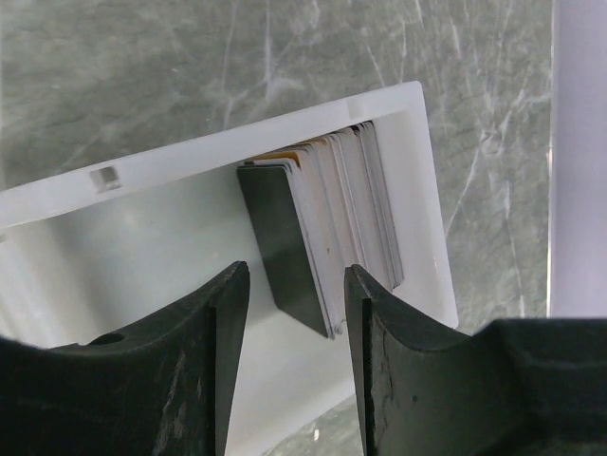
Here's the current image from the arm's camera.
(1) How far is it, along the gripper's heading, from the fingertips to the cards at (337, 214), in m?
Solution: 0.037 m
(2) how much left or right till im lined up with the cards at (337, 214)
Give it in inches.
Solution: Right by 0.6 in
